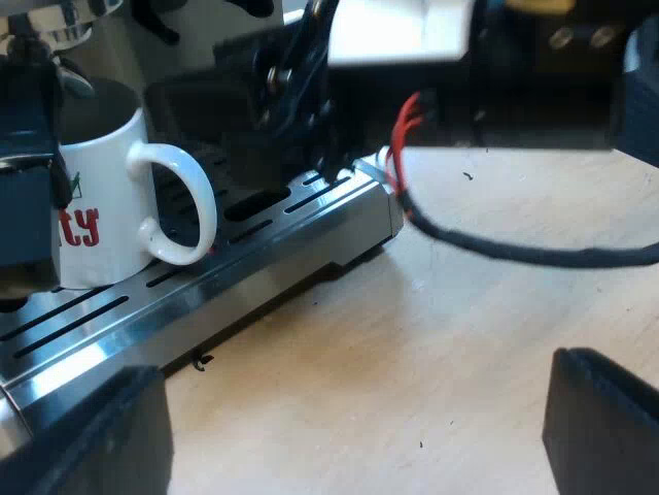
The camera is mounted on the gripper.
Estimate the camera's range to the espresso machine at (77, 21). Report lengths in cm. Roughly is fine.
The depth is 27 cm.
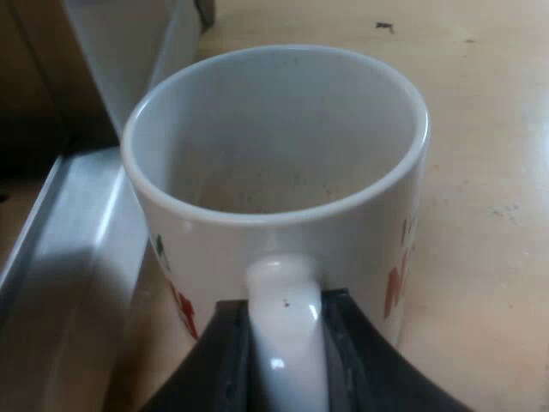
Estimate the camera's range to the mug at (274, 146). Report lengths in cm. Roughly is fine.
The depth is 19 cm.
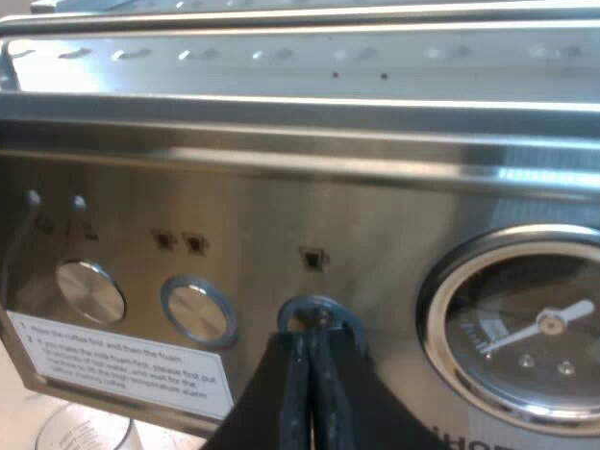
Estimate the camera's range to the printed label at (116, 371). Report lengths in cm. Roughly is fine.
The depth is 16 cm.
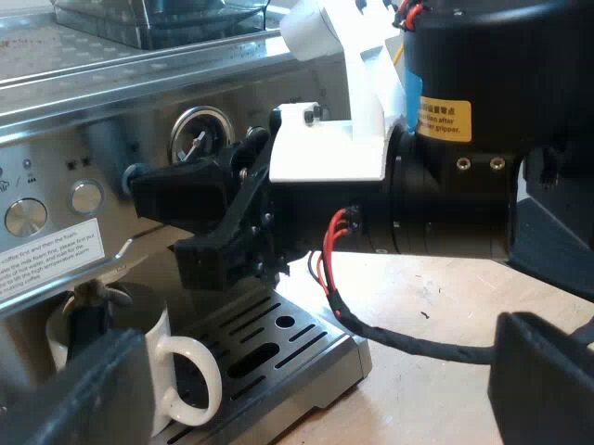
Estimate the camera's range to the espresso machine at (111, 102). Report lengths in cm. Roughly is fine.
The depth is 28 cm.
